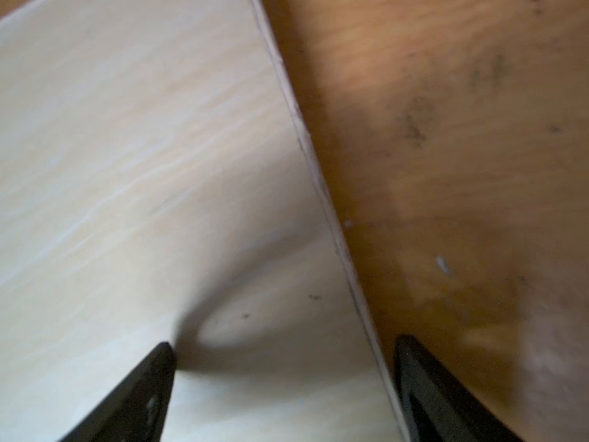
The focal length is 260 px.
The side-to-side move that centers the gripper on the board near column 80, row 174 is 8.1 cm left.
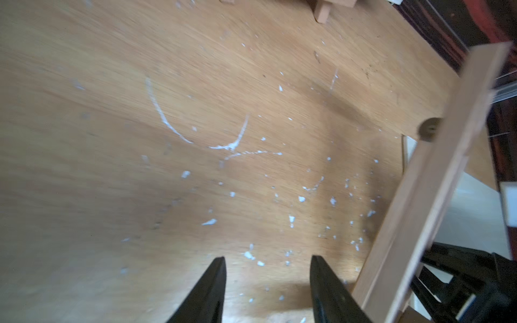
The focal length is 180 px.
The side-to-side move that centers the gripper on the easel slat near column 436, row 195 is 14.1 cm right.
